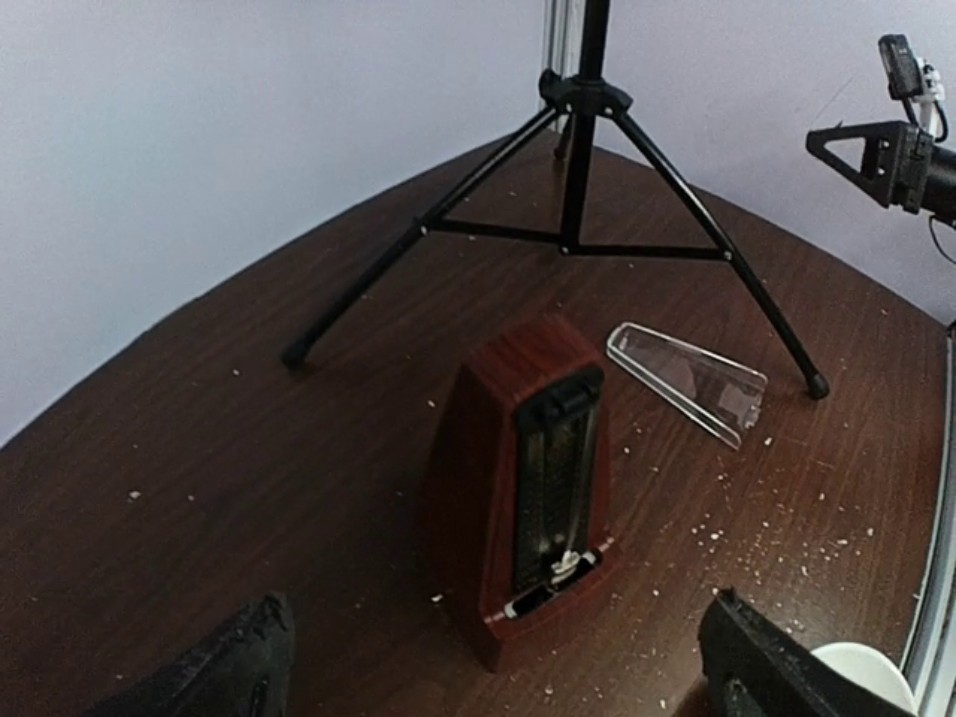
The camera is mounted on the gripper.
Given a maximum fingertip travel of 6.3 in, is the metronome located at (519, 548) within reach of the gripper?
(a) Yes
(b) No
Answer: a
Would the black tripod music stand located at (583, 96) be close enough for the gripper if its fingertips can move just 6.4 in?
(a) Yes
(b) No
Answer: b
